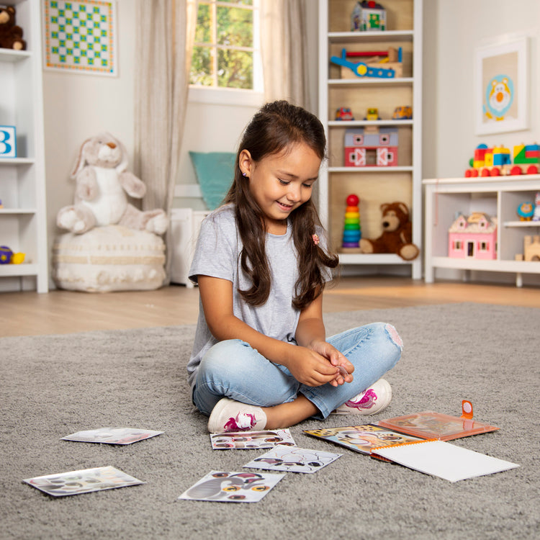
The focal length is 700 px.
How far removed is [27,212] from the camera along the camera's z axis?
143 inches

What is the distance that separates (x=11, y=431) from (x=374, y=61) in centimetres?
385

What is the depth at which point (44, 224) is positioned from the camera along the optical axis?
11.8 ft

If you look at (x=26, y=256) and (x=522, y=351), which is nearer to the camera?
(x=522, y=351)

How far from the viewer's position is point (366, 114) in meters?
4.65

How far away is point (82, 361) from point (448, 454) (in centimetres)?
106

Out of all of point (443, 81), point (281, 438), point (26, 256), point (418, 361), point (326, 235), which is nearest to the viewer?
point (281, 438)

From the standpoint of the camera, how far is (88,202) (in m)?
3.76

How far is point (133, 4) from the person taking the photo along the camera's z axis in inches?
159

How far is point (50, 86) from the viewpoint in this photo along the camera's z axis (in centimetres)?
384

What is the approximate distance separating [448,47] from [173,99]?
1851 millimetres

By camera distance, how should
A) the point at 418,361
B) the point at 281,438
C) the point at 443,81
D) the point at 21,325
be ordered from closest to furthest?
1. the point at 281,438
2. the point at 418,361
3. the point at 21,325
4. the point at 443,81

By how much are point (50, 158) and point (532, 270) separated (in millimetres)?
2668

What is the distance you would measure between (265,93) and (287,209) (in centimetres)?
333

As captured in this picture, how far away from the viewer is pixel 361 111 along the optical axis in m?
4.66

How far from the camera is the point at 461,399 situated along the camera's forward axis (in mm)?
1400

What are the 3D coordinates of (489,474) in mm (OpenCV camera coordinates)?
(301, 279, 959)

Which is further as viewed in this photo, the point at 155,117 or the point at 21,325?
the point at 155,117

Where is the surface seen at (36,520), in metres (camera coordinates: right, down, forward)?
(-0.27, 0.29, 0.81)

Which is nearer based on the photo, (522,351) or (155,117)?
(522,351)

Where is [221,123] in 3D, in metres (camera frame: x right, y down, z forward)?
(-0.31, -0.93, 4.43)

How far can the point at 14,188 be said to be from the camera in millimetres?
3787

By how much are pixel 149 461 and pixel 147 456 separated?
2 cm
